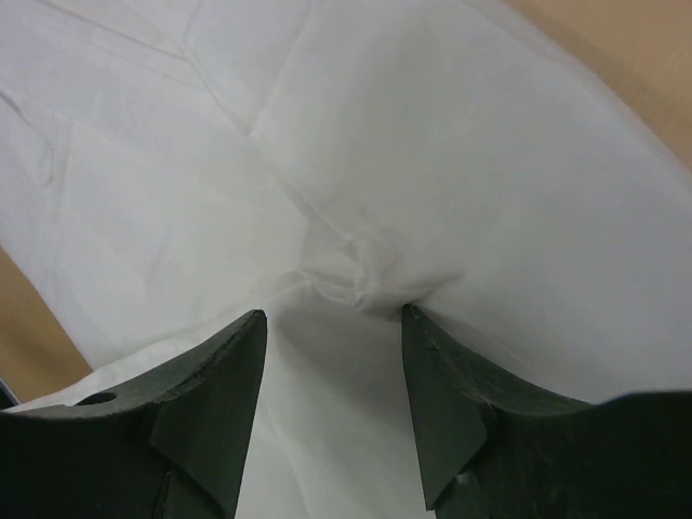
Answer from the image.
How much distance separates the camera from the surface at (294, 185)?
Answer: 6.1 inches
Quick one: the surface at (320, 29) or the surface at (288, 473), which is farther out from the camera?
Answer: the surface at (288, 473)
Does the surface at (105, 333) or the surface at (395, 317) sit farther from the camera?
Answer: the surface at (105, 333)
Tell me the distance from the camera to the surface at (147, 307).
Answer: 8.5 inches
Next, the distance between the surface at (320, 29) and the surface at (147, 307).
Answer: 6.2 inches
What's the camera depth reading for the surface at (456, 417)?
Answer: 3.1 inches
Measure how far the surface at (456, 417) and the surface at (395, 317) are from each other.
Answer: 2.6 inches
